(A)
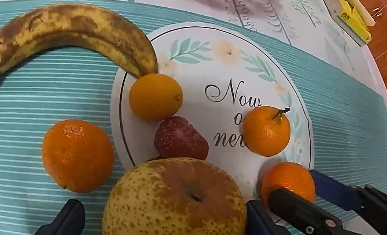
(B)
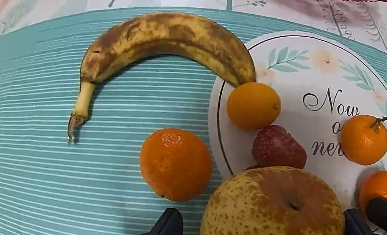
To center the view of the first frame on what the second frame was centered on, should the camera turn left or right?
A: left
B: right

A

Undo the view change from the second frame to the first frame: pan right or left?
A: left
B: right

A

